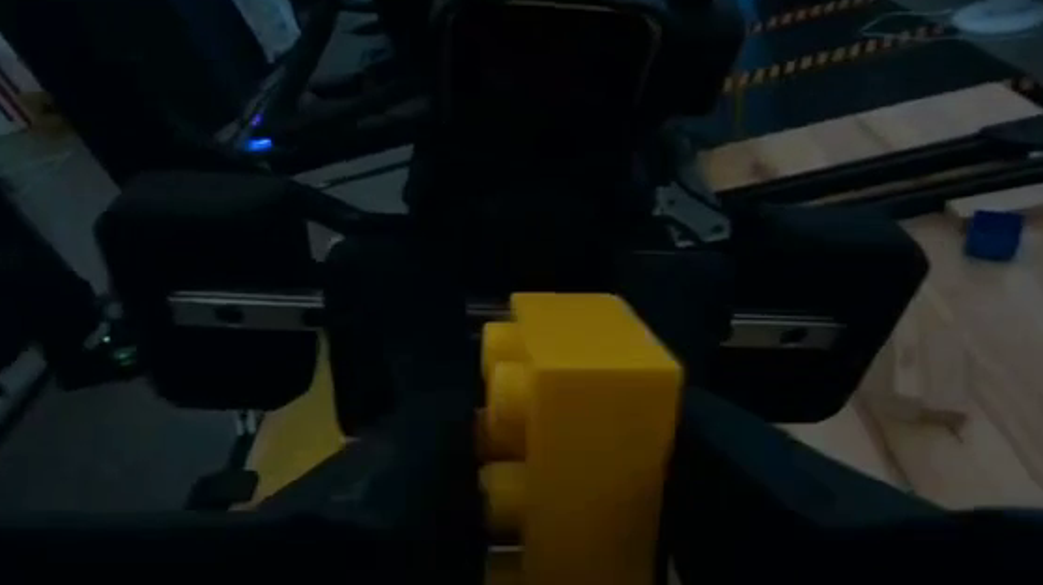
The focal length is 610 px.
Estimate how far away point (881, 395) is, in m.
0.403
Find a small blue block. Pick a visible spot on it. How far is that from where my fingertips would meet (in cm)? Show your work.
Where the fingertips would meet: at (560, 385), depth: about 10.9 cm
Small blue block: at (995, 228), depth: about 45.2 cm
Ahead = object depth - fingertip depth = 45.2 - 10.9 = 34.3 cm
Right of the fingertips: about 36.1 cm
Down from the fingertips: about -5.8 cm
Total distance = sqrt(ahead^2 + right^2 + down^2) = sqrt(34.3^2 + 36.1^2 + (-5.8)^2) = 50.1 cm
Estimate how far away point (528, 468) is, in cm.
7.9
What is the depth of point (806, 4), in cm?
287.6
